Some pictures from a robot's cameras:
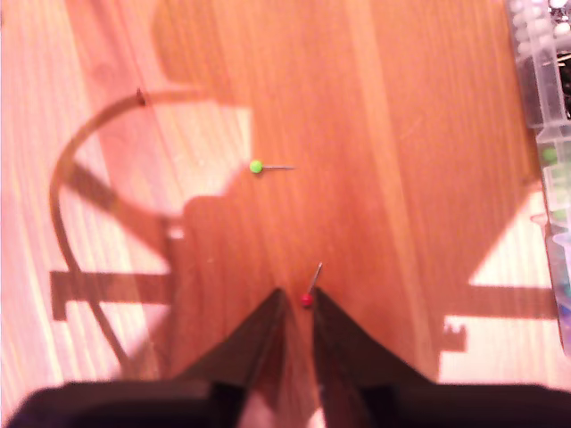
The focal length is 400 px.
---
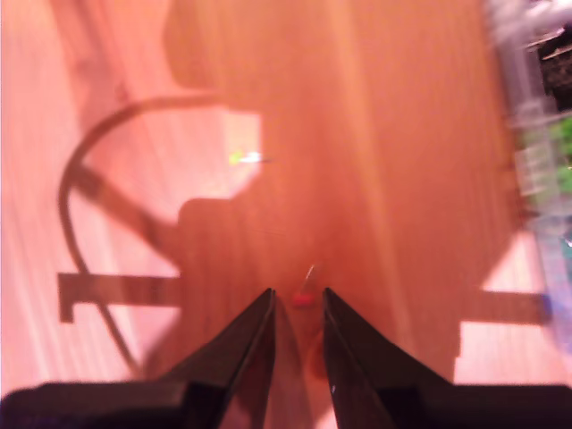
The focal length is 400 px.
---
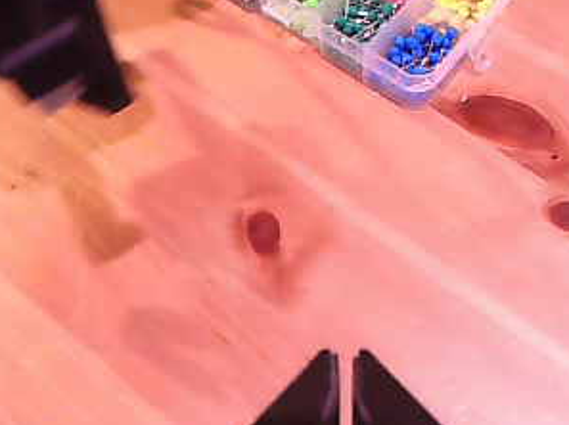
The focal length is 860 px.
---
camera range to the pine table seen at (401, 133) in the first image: 12.5 cm
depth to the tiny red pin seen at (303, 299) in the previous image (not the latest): 13.5 cm
